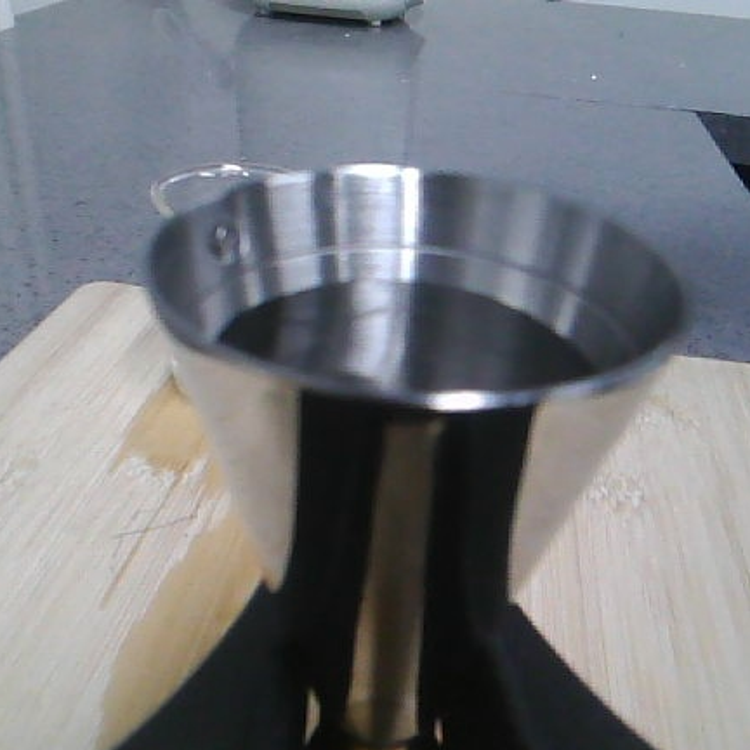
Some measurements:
From the current fingertip position, the jigger at pixel (x=417, y=332) is reached by moving 0.4 cm right, 4.2 cm up and 0.1 cm back.
